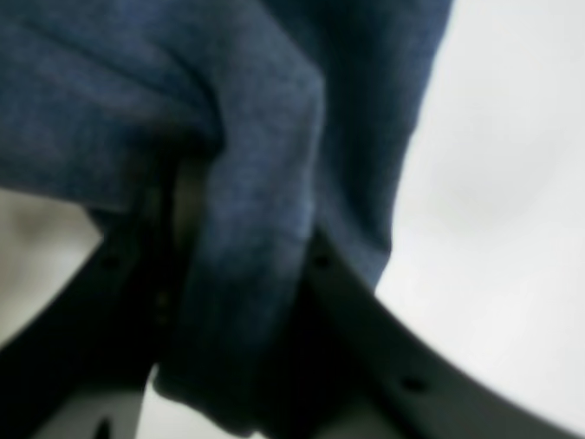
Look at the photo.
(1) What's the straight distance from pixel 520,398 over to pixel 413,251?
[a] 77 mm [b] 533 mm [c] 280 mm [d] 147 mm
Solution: [a] 77 mm
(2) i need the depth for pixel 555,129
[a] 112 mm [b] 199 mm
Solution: [b] 199 mm
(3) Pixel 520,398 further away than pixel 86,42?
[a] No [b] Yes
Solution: [b] Yes
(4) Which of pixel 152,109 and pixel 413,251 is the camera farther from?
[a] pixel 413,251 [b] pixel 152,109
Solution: [a] pixel 413,251
